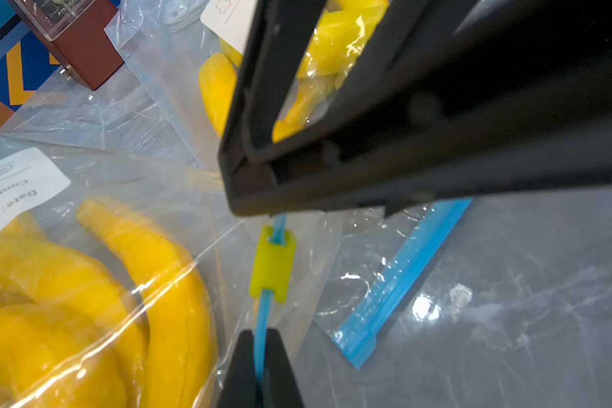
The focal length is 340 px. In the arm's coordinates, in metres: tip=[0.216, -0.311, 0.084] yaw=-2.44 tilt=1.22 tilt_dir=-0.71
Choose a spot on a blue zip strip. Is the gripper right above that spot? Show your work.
Blue zip strip: pixel (354, 336)
Going straight down, the gripper lands at: (329, 389)
Gap right in the image: about 0.015 m
Gap up in the image: about 0.018 m
Image right, in the arm's axes = (cos(yaw), sin(yaw)) = (cos(-2.44), sin(-2.44)) = (-0.764, -0.645)
Image up, in the arm's axes = (-sin(yaw), cos(yaw)) = (0.645, -0.764)
Move = gap right * image right + gap up * image up = 0.015 * (-0.764, -0.645) + 0.018 * (0.645, -0.764) = (0.000, -0.023) m
Target = tip + move = (0.216, -0.311) + (0.000, -0.023) = (0.216, -0.334) m
Length of the move = sqrt(0.000^2 + (-0.023)^2) = 0.023 m
Lined up (within 0.02 m)? 0.023 >= 0.02, so no
